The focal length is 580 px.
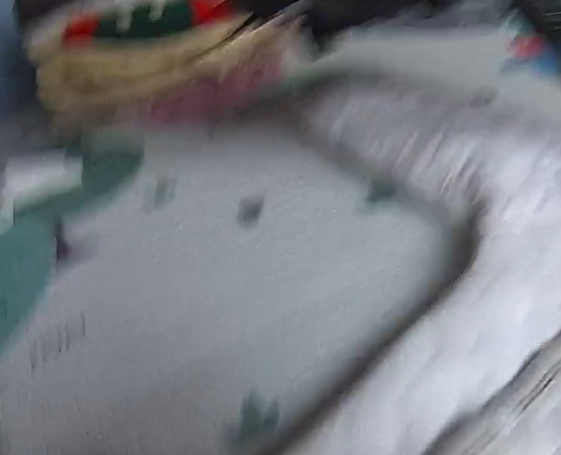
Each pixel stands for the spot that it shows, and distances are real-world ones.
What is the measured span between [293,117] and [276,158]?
0.222ft

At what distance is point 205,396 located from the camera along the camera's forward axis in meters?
0.25

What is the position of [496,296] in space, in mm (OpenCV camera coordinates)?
(99, 30, 260)

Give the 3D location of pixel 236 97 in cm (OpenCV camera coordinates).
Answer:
(-4.1, -12.2, 54.5)

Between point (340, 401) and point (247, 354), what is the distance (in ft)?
0.18

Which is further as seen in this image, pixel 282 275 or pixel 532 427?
pixel 282 275

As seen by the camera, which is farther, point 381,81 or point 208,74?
point 208,74

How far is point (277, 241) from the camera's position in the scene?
0.34 meters

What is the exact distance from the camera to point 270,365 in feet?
0.85

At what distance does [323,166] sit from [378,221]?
8.2cm

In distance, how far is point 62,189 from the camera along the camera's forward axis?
1.587 feet

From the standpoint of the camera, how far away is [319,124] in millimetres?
435

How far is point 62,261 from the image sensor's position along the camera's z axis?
1.268 feet

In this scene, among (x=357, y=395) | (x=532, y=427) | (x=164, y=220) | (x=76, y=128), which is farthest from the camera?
(x=76, y=128)

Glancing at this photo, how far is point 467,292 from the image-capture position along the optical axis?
10.16 inches

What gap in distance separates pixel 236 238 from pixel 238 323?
7.5 centimetres

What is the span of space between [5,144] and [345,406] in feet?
1.88

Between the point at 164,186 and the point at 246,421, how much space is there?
23.4 centimetres

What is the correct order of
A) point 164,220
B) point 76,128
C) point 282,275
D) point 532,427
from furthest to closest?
point 76,128
point 164,220
point 282,275
point 532,427

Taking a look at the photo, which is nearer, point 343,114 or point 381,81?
point 343,114

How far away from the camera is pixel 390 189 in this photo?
35.6 centimetres

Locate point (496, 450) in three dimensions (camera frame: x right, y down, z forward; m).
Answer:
(0.079, 0.080, 0.195)

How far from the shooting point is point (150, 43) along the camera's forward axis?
0.54 meters
